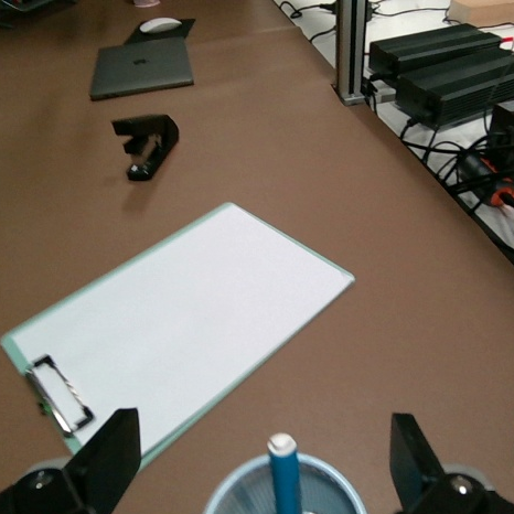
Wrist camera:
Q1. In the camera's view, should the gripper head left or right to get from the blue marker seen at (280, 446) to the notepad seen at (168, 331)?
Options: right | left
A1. left

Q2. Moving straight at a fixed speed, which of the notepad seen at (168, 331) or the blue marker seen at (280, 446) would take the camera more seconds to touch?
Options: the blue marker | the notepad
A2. the notepad

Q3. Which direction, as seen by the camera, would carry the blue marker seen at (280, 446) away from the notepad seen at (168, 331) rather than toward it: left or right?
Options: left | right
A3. right

